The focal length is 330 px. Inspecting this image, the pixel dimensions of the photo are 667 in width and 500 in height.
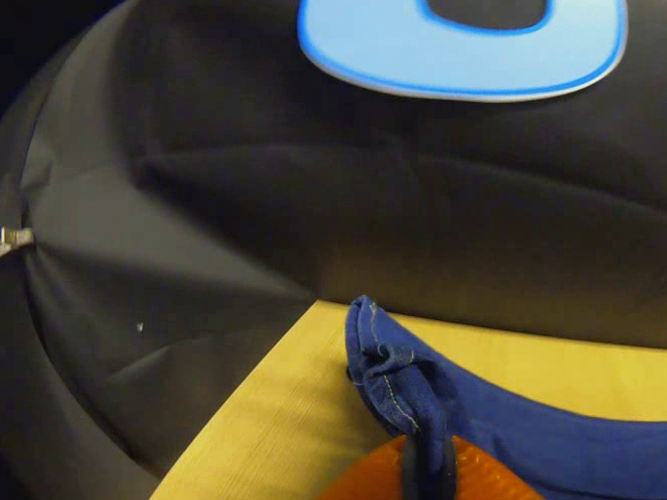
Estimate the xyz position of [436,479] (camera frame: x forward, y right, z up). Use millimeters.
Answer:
(82, 28, -89)

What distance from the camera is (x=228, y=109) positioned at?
12.63 inches

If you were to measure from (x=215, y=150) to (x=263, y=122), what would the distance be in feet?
0.259

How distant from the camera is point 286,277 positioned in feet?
1.471

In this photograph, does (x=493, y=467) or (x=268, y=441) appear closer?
(x=493, y=467)

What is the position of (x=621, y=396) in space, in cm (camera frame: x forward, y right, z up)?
(27.5, 38.3, -22.6)

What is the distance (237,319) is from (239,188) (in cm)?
25.3

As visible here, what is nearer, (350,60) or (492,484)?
(492,484)

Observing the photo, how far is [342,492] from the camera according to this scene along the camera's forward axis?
79mm

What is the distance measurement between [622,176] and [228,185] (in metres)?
0.406

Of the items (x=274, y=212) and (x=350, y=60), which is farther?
(x=274, y=212)

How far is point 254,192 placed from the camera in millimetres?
366

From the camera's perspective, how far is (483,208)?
27.9 cm

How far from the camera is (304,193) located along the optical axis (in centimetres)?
34.4

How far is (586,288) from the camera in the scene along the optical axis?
0.283 m

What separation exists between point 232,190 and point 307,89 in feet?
0.523

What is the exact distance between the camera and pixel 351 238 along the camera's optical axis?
36.5 centimetres
